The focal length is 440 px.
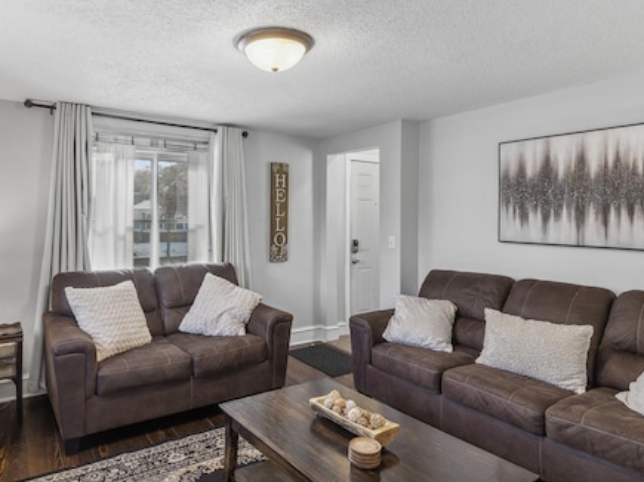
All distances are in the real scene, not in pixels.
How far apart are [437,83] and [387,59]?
65 cm

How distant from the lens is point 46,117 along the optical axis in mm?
3468

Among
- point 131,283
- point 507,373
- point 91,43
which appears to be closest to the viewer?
point 91,43

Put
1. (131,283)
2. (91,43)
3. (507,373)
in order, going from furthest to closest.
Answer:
1. (131,283)
2. (507,373)
3. (91,43)

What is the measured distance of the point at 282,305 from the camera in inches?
194

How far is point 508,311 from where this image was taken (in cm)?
333

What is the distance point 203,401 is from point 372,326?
1390 millimetres

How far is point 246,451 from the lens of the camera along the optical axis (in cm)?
264

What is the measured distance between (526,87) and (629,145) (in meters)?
0.77

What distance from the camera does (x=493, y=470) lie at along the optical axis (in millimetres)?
1758

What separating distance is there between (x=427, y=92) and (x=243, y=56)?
59.0 inches

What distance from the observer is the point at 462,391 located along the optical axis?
9.07 feet

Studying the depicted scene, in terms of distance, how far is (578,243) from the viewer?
11.0 ft

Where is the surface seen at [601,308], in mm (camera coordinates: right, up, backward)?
(1760, -431, -2996)

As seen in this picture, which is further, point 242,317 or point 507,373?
point 242,317

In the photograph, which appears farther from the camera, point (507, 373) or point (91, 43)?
point (507, 373)

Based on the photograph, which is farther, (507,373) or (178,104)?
(178,104)

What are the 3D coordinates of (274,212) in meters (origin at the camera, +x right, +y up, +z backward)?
(-0.54, 0.32, -4.84)

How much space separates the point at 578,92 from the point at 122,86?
326 centimetres

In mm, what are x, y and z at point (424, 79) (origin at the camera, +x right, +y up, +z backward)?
(678, 1100, -3103)

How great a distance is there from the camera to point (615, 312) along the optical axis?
2.93 m

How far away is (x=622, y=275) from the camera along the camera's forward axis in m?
3.19

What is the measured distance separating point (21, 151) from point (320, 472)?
3357 millimetres
